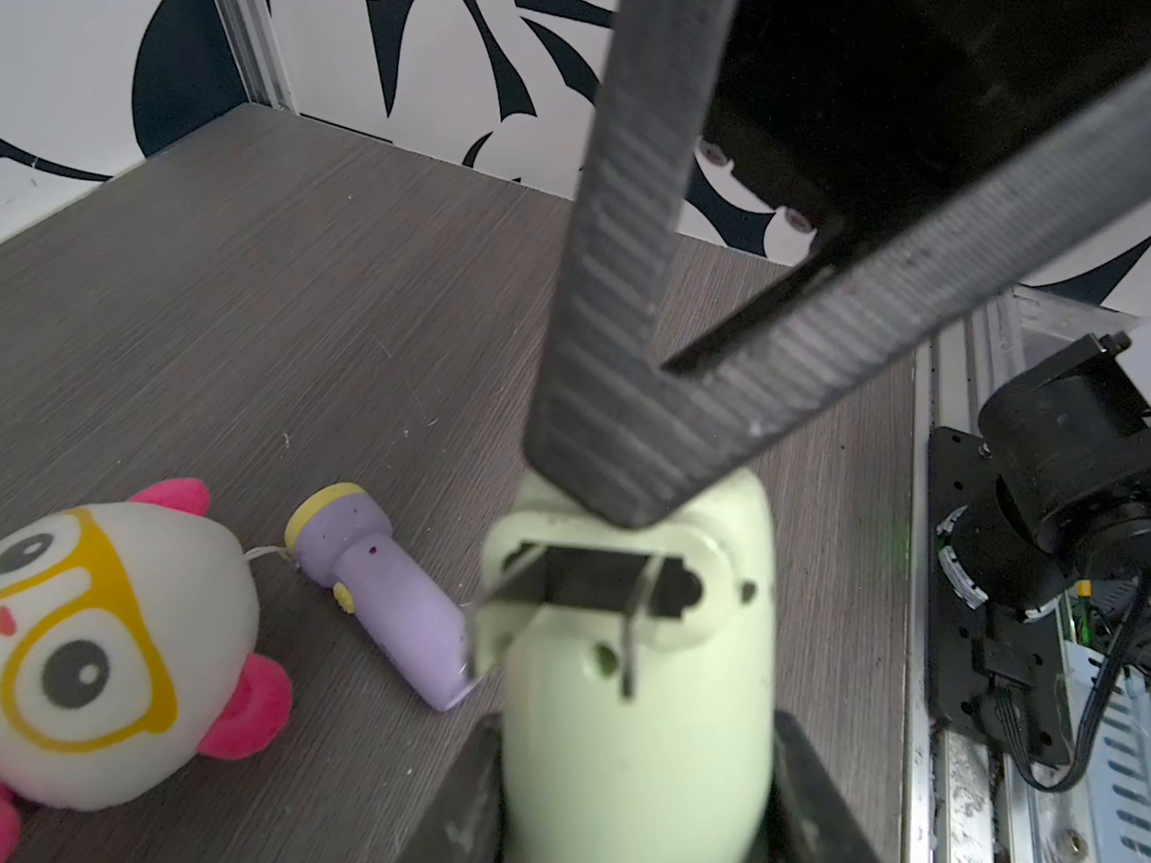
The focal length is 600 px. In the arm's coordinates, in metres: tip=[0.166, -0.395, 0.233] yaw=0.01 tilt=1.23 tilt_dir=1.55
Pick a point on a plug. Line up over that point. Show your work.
Plug: pixel (627, 644)
Where the gripper would land: (625, 749)
Gap right in the image ≈ -0.004 m
Gap up in the image ≈ -0.003 m
Image right, in the arm's axes = (cos(yaw), sin(yaw)) = (cos(0.01), sin(0.01)) = (1.000, 0.010)
Image up, in the arm's axes = (-sin(yaw), cos(yaw)) = (-0.010, 1.000)
Move = gap right × image right + gap up × image up = -0.004 × (1.000, 0.010) + (-0.003) × (-0.010, 1.000) = (-0.004, -0.003) m
Goal = tip + move = (0.166, -0.395) + (-0.004, -0.003) = (0.162, -0.398) m
Distance to move = √((-0.004)² + (-0.003)²) = 0.005 m
Lined up to begin with (within 0.02 m)? 0.005 < 0.02, so yes
